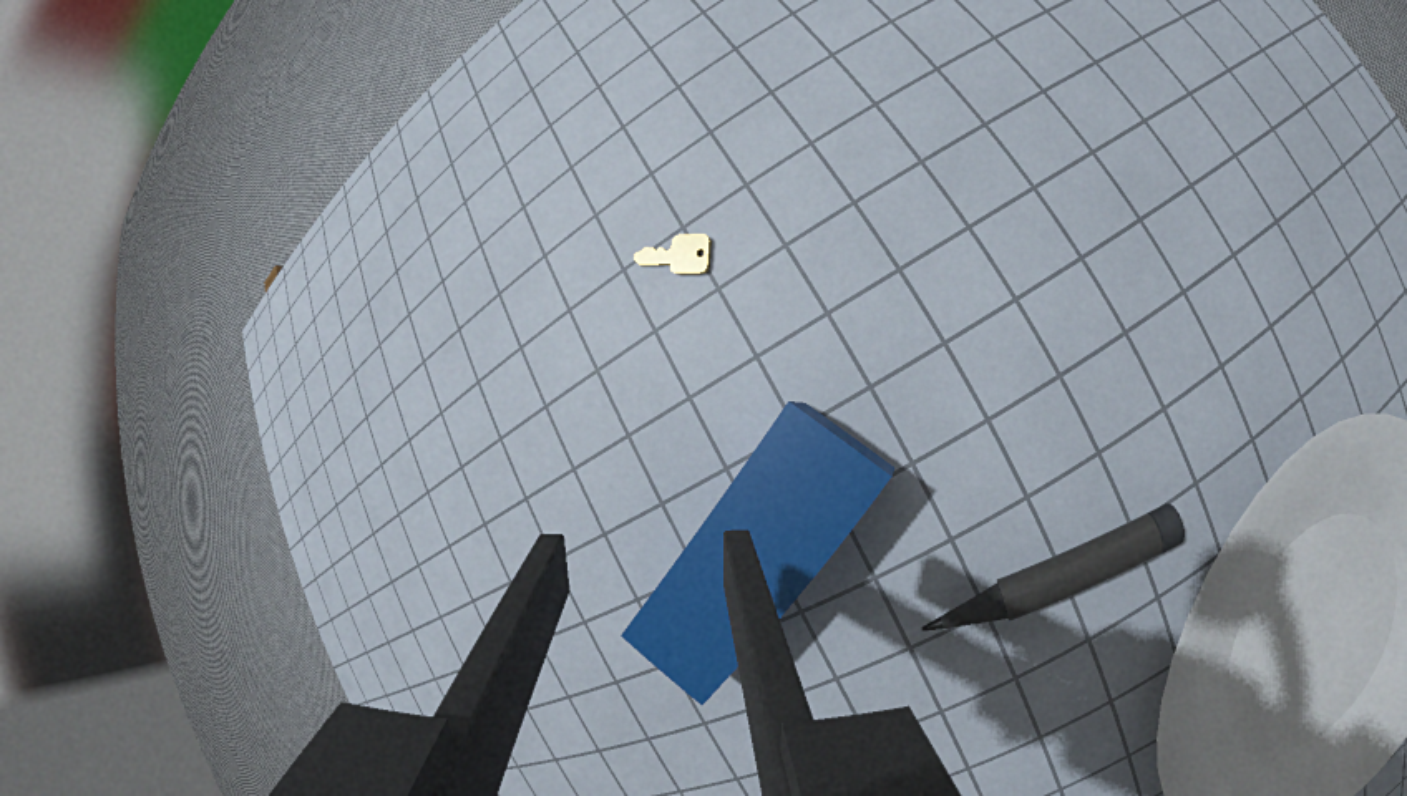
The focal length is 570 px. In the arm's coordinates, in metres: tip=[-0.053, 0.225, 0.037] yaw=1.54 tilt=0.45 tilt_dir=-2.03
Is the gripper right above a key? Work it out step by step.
Key: pixel (681, 254)
Spot straight below the gripper: (733, 517)
Gap right in the picture ≈ -0.030 m
Gap up in the picture ≈ 0.112 m
Picture right, in the arm's axes = (cos(yaw), sin(yaw)) = (cos(1.54), sin(1.54)) = (0.031, 1.000)
Picture up, in the arm's axes = (-sin(yaw), cos(yaw)) = (-1.000, 0.031)
Move = gap right × picture right + gap up × picture up = -0.030 × (0.031, 1.000) + 0.112 × (-1.000, 0.031) = (-0.113, -0.027) m
Target = tip + move = (-0.053, 0.225) + (-0.113, -0.027) = (-0.166, 0.198) m
Distance to move = √((-0.113)² + (-0.027)²) = 0.116 m
Lined up (within 0.02 m)? 0.116 ≥ 0.02, so no
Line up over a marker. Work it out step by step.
Marker: pixel (1071, 571)
Spot straight below the gripper: (733, 517)
Gap right in the picture ≈ 0.130 m
Gap up in the picture ≈ -0.026 m
Picture right, in the arm's axes = (cos(yaw), sin(yaw)) = (cos(1.54), sin(1.54)) = (0.031, 1.000)
Picture up, in the arm's axes = (-sin(yaw), cos(yaw)) = (-1.000, 0.031)
Move = gap right × picture right + gap up × picture up = 0.130 × (0.031, 1.000) + (-0.026) × (-1.000, 0.031) = (0.030, 0.129) m
Target = tip + move = (-0.053, 0.225) + (0.030, 0.129) = (-0.023, 0.354) m
Distance to move = √(0.030² + 0.129²) = 0.132 m
Lined up before the move (within 0.02 m)? 0.132 ≥ 0.02, so no
